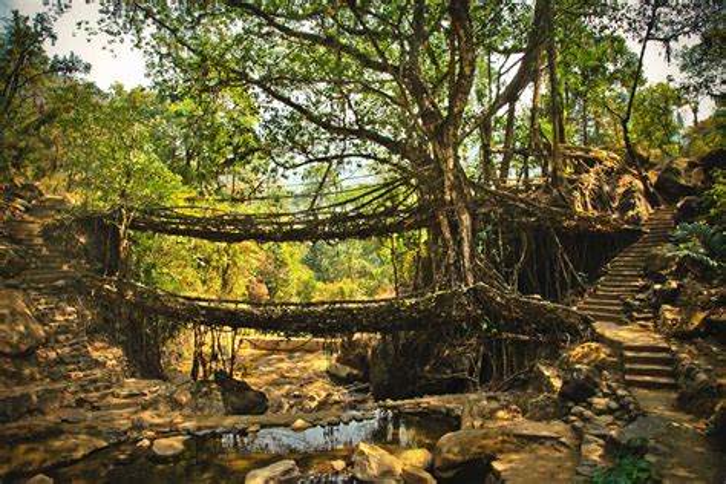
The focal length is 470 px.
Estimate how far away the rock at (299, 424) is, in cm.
754.3
